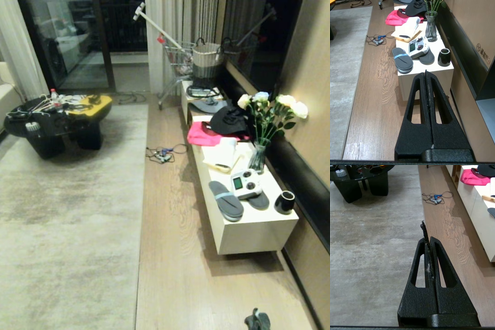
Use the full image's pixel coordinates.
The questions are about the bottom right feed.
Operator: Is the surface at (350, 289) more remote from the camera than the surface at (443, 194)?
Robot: No
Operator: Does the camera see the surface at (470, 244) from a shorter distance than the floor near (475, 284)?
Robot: No
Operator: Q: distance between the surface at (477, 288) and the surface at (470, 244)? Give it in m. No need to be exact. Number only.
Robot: 0.5
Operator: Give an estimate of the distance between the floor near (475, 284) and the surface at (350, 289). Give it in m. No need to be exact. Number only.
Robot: 1.0
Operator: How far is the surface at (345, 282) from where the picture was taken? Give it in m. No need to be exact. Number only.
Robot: 1.2
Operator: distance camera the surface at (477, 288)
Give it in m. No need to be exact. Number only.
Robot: 1.1
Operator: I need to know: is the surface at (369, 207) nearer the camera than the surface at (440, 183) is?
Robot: Yes
